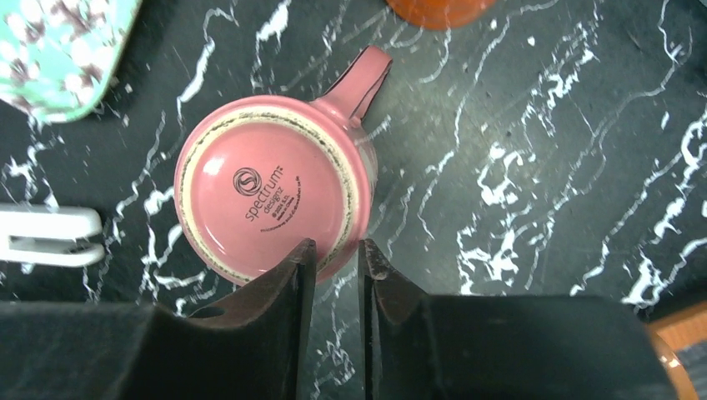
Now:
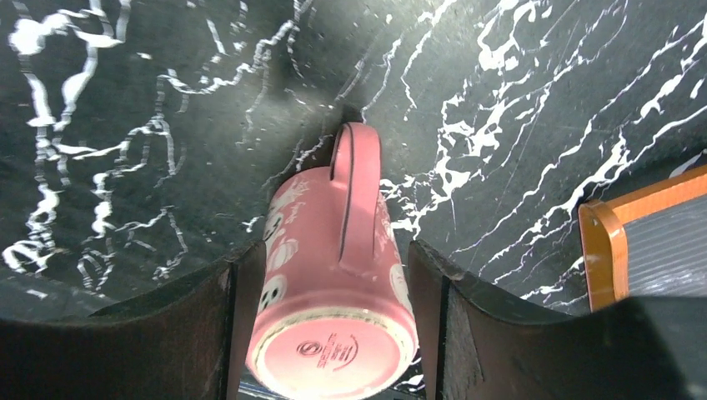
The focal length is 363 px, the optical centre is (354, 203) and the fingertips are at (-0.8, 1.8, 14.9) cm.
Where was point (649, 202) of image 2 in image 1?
[699, 324]
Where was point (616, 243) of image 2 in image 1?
[680, 379]
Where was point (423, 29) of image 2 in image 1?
[430, 178]
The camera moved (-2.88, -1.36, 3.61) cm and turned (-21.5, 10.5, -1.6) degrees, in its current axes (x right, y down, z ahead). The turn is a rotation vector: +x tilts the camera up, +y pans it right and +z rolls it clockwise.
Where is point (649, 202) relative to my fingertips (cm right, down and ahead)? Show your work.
Match in image 1: (699, 324)
Lens distortion: small
Corrected for the turn = (699, 324) rotated by (21.5, -10.5, 1.6) degrees = (577, 184)
Shift in x = 577 - 649 = -72 px
Pixels from centre = 577 - 354 = 223 px
Depth = (focal length * move right - pixels from centre * move ahead) / shift = (363 * (-2.88) - 223 * 3.61) / (-72) = (-1045.44 - 805.03) / (-72) = -1850.47 / (-72) = 25.7 cm
Right of the camera ~ 21.3 cm
Down from the camera ~ -0.1 cm
Offset = (right, down, depth) - fingertips = (21.3, -0.1, 25.7) - (-0.8, 1.8, 14.9) = (22.1, -1.9, 10.8) cm
Would the fingertips close on that exact spot? no
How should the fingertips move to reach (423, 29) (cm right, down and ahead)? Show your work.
Match in image 1: (430, 178)
Lens distortion: small
Corrected for the turn = (430, 178) rotated by (21.5, -10.5, 1.6) degrees = (369, 34)
Shift in x = 369 - 423 = -54 px
Pixels from centre = 369 - 354 = 15 px
Depth = (focal length * move right - pixels from centre * move ahead) / shift = (363 * (-2.88) - 15 * 3.61) / (-54) = (-1045.44 - 54.15) / (-54) = -1099.59 / (-54) = 20.4 cm
Right of the camera = (x - centre x) * depth / focal length = (423 - 354) * 20.4 / 363 = 3.9 cm
Down from the camera = (y - centre y) * depth / focal length = (29 - 203) * 20.4 / 363 = -9.8 cm
Offset = (right, down, depth) - fingertips = (3.9, -9.8, 20.4) - (-0.8, 1.8, 14.9) = (4.7, -11.6, 5.5) cm
Would the fingertips close on that exact spot? no
